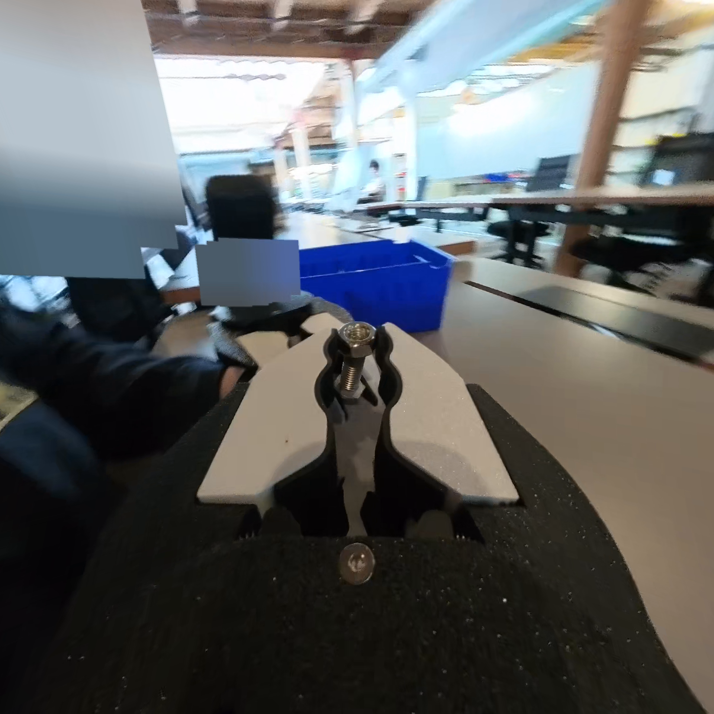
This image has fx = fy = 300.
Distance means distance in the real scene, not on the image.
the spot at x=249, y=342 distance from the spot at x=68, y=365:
21.2 centimetres
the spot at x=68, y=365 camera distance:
27.2 centimetres
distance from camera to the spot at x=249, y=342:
18.9 centimetres
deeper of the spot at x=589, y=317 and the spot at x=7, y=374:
the spot at x=589, y=317
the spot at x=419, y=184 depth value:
460.8 centimetres
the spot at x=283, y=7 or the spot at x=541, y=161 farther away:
the spot at x=283, y=7
